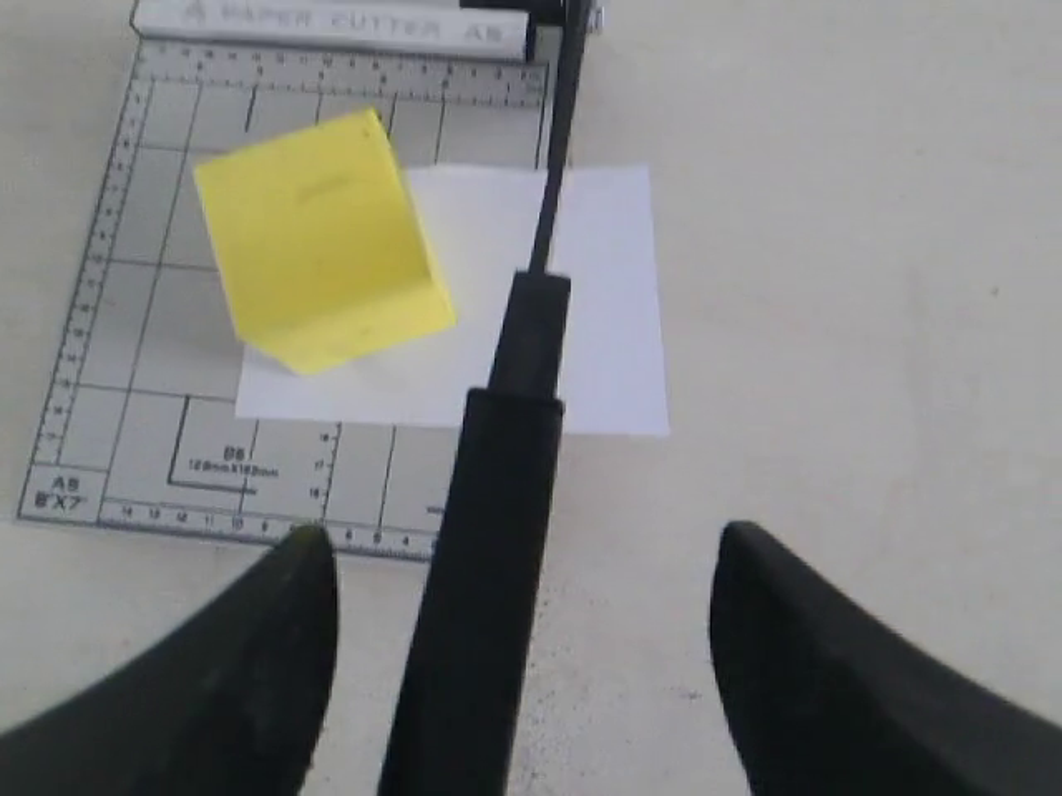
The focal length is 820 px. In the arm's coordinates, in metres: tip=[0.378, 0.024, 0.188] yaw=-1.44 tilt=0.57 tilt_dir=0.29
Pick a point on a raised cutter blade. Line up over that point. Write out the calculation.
Raised cutter blade: at (500, 466)
Spot straight below the gripper: (567, 555)
Gap right in the image ≈ -0.006 m
Gap up in the image ≈ 0.018 m
Image right, in the arm's axes = (cos(yaw), sin(yaw)) = (cos(-1.44), sin(-1.44)) = (0.130, -0.991)
Image up, in the arm's axes = (-sin(yaw), cos(yaw)) = (0.991, 0.130)
Move = gap right × image right + gap up × image up = -0.006 × (0.130, -0.991) + 0.018 × (0.991, 0.130) = (0.017, 0.008) m
Target = tip + move = (0.378, 0.024) + (0.017, 0.008) = (0.395, 0.032) m
Length of the move = √(0.017² + 0.008²) = 0.019 m
Lined up before the move (within 0.02 m)? 0.019 < 0.02, so yes
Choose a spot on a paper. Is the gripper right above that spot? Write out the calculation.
Paper: at (606, 317)
Spot straight below the gripper: (567, 555)
Gap right in the image ≈ 0.016 m
Gap up in the image ≈ 0.096 m
Image right, in the arm's axes = (cos(yaw), sin(yaw)) = (cos(-1.44), sin(-1.44)) = (0.130, -0.991)
Image up, in the arm's axes = (-sin(yaw), cos(yaw)) = (0.991, 0.130)
Move = gap right × image right + gap up × image up = 0.016 × (0.130, -0.991) + 0.096 × (0.991, 0.130) = (0.097, -0.003) m
Target = tip + move = (0.378, 0.024) + (0.097, -0.003) = (0.475, 0.021) m
Length of the move = √(0.097² + (-0.003)²) = 0.097 m
Lined up (within 0.02 m)? 0.097 ≥ 0.02, so no
